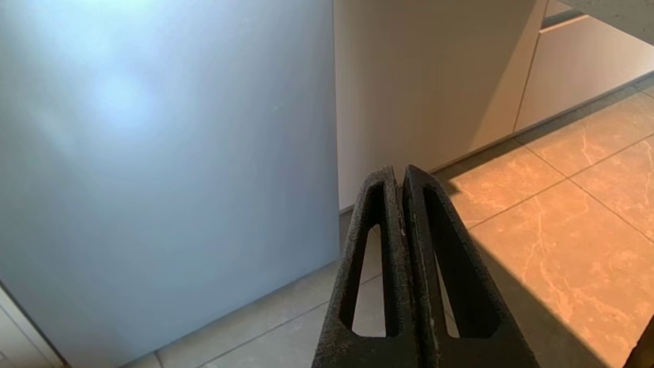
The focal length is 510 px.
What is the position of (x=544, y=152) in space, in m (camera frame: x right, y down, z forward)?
(0.662, -0.098, 1.536)

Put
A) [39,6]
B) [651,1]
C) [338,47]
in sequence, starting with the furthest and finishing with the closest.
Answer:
1. [338,47]
2. [39,6]
3. [651,1]

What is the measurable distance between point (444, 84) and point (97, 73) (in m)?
0.753

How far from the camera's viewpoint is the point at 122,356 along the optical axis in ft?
3.494

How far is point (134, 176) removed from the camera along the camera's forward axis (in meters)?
0.830

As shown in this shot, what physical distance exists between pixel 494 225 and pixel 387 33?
2.007ft

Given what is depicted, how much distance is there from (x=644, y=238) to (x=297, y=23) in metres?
1.050

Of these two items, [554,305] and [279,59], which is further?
[554,305]

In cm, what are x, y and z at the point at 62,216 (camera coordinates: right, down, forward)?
(-39.9, 4.9, 81.0)

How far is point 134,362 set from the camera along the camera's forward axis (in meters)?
1.115

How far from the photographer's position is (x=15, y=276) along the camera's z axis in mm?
831

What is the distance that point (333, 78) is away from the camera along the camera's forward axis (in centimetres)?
92.2

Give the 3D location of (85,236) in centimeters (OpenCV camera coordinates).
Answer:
(-38.4, 8.3, 84.9)

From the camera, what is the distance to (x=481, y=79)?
1247mm

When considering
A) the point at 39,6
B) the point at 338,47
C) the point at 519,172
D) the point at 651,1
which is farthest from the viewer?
the point at 519,172

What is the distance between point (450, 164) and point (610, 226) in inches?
17.95

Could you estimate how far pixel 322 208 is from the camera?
1104 mm

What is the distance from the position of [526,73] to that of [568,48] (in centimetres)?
15.6

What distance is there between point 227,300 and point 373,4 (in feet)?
2.207

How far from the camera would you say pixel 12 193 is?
749 mm

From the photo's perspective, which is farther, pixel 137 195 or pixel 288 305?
pixel 288 305

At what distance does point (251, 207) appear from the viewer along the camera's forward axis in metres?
0.998

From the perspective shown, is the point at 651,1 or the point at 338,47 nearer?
the point at 651,1
